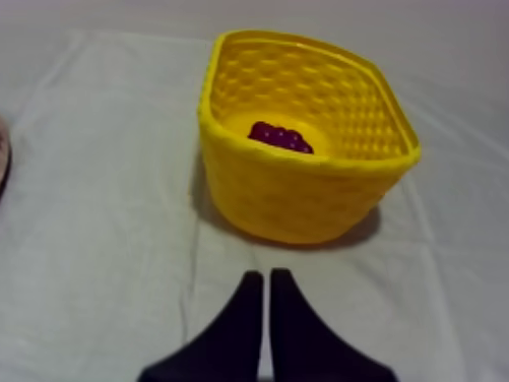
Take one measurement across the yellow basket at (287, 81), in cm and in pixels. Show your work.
Real span ~ 15.6 cm
Edge pixels: (199, 118), (409, 166)
Apparent span = sqrt((409 - 199)**2 + (166 - 118)**2) = 215 px
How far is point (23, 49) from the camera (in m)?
0.51
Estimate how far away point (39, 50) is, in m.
0.51
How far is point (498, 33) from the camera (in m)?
0.61
